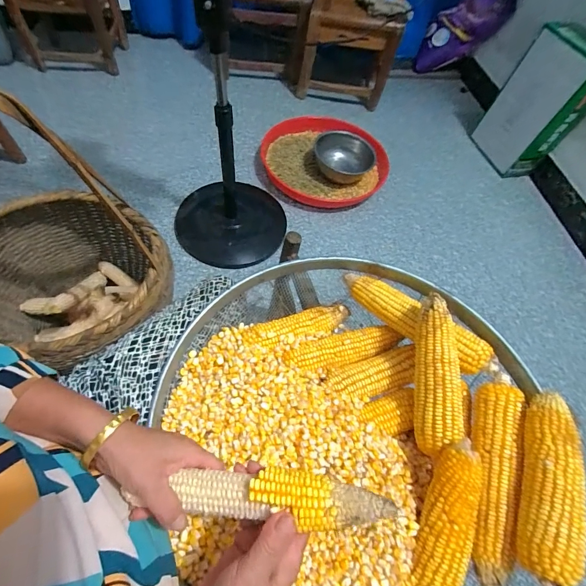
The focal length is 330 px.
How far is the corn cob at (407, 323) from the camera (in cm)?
49.4
